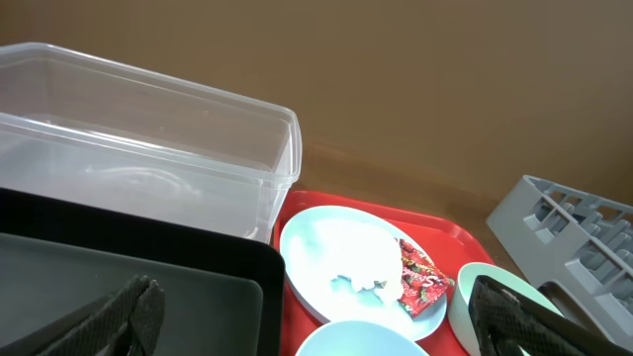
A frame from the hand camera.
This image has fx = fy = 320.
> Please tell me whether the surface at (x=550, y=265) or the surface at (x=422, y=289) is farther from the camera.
The surface at (x=550, y=265).
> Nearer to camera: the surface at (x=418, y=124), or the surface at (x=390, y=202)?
The surface at (x=390, y=202).
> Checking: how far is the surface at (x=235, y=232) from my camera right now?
34.0 centimeters.
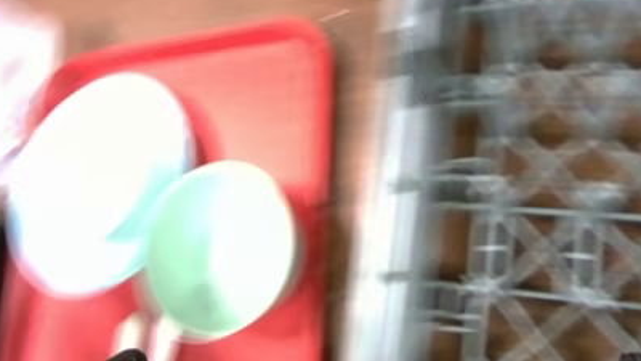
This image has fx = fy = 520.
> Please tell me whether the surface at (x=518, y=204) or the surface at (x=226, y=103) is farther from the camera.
The surface at (x=226, y=103).
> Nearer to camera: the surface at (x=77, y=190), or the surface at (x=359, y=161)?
The surface at (x=359, y=161).
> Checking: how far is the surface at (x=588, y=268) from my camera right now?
29.3 centimeters.
